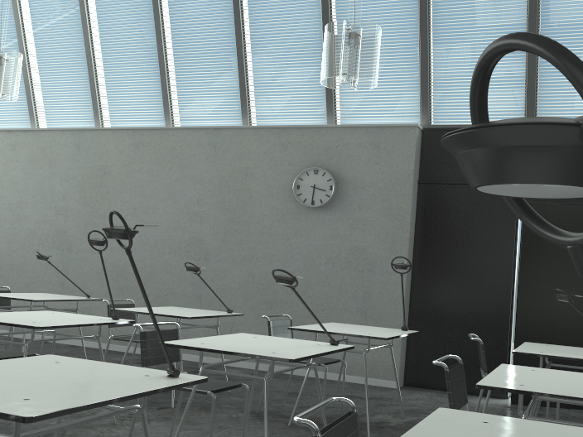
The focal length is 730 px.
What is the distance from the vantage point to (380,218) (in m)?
7.15

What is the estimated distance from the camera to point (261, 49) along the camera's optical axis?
7.78m

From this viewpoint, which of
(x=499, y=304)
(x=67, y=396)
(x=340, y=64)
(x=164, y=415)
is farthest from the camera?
(x=499, y=304)

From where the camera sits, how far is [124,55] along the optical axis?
27.8 ft

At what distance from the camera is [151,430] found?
4.51 metres

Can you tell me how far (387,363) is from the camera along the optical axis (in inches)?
276

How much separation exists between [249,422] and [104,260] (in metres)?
3.93

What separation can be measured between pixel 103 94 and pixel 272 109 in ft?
7.23

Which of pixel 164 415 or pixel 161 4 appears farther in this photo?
pixel 161 4

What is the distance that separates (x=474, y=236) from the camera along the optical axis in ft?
23.0

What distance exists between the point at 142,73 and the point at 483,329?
4700 millimetres

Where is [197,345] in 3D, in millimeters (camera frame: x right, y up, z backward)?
(-448, -606, -3496)

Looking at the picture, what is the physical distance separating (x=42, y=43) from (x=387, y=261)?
5.03 m

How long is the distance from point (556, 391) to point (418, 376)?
4.32 meters

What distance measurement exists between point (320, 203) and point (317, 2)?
6.75 ft

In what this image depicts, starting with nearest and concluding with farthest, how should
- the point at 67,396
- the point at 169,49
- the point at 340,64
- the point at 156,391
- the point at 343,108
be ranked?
the point at 67,396 → the point at 156,391 → the point at 340,64 → the point at 343,108 → the point at 169,49

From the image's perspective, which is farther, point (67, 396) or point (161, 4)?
point (161, 4)

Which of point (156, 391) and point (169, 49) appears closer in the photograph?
point (156, 391)

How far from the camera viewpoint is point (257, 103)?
26.1ft

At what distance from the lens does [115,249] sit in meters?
8.28

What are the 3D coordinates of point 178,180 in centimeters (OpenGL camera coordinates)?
(-125, 42, -807)

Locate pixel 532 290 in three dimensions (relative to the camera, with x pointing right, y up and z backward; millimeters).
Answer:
(2148, -637, -6582)

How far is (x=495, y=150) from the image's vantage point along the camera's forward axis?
0.42 m
